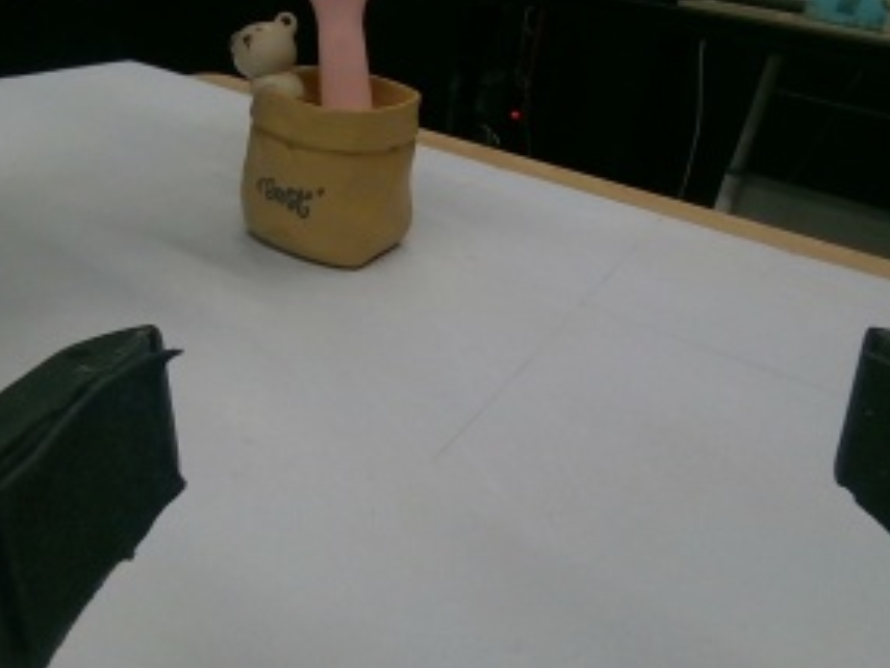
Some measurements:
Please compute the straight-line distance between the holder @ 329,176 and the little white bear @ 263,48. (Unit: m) In the real scene, the holder @ 329,176 and the little white bear @ 263,48 are separated by 0.060 meters, point to point.
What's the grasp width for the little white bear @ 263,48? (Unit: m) Measured across, the little white bear @ 263,48 comes to 0.027 meters.
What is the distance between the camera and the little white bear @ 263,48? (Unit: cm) The little white bear @ 263,48 lies at roughly 28.8 centimeters from the camera.
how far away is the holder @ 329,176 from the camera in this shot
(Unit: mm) The holder @ 329,176 is at a depth of 299 millimeters.
